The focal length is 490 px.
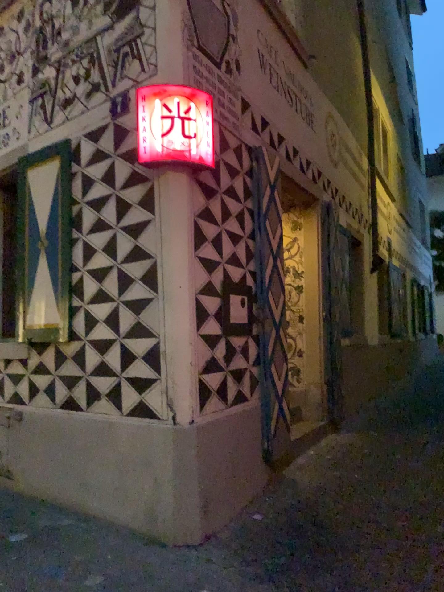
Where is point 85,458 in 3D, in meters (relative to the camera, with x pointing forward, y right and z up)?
(3.63, -1.01, -1.25)

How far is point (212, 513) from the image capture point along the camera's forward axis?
3240mm

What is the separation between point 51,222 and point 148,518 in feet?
7.89

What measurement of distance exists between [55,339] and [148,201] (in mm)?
1424

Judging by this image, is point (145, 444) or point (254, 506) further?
point (254, 506)

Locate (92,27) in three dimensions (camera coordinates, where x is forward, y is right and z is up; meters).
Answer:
(3.87, -1.02, 2.07)

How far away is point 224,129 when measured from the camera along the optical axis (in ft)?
12.4

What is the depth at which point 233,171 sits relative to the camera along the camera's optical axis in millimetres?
3871

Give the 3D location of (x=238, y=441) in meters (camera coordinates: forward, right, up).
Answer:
(3.63, 0.13, -1.13)

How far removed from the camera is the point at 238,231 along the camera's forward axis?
3852 millimetres

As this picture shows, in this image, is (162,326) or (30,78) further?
(30,78)

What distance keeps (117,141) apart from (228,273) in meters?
1.26

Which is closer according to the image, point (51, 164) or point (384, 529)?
point (384, 529)

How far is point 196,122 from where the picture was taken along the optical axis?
332cm

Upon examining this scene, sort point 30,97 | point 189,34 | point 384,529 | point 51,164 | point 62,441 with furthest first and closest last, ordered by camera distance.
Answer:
point 30,97 > point 51,164 > point 62,441 > point 189,34 > point 384,529

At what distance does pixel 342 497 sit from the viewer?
3.71 meters

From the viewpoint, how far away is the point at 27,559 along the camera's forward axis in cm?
283

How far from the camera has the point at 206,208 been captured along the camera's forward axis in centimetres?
350

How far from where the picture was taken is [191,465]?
3078 mm

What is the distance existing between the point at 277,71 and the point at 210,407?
3480mm

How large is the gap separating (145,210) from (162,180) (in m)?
0.27

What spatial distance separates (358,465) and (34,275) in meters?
3.28

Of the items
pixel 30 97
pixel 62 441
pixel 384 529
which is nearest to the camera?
pixel 384 529
